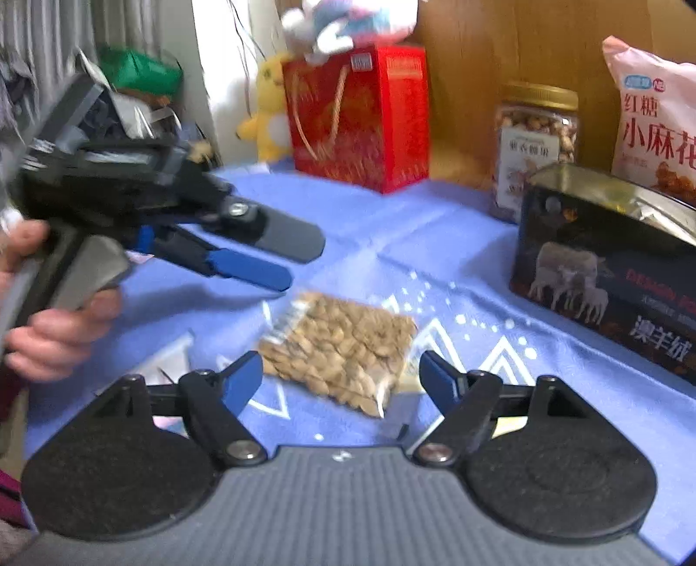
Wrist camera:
<question>The red gift bag at pixel (361, 118) closer than the gold-lidded nut jar at pixel (535, 144)?</question>
<answer>No.</answer>
<question>between the dark open tin at pixel (609, 279) and the blue cloth at pixel (392, 227) which is further from camera</question>
<answer>The blue cloth is deeper.</answer>
<question>From the camera, how far is the point at (308, 208) in millimetres?</question>
<answer>365 millimetres.</answer>
<question>I want to know how far the point at (429, 345) is from the camera. Use millimetres.</question>
<answer>It's about 179 millimetres away.</answer>
<question>Less than 50 millimetres from the camera: is that where the point at (148, 178) is?</question>
<answer>No.</answer>
<question>Depth of the point at (149, 249) from the viewer in millimetres?</question>
<answer>It's roughly 162 millimetres from the lens.</answer>
<question>Please determine how far apart the blue cloth at pixel (392, 227) and the point at (148, 178) are. Use millimetres.</question>
<answer>About 246 millimetres, straight-line.</answer>
<question>From this vantage point, how far off is the point at (110, 135) in millimetres?</question>
<answer>Looks like 151 millimetres.</answer>
